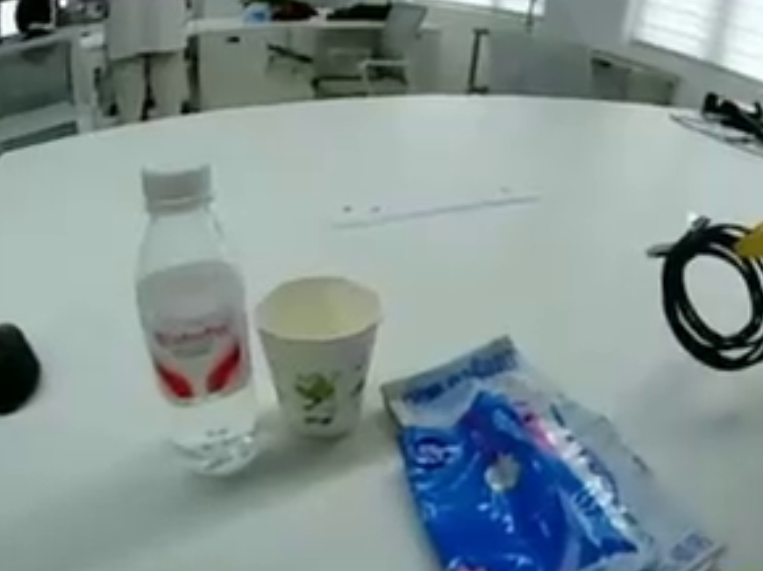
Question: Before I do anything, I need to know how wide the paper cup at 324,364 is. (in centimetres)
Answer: about 5.7 centimetres

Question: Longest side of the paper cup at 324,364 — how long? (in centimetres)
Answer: about 9.5 centimetres

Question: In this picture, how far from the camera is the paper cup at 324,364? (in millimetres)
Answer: about 296 millimetres

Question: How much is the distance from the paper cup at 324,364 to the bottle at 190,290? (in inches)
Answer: about 3.5 inches

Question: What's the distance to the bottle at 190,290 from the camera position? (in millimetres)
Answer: about 232 millimetres

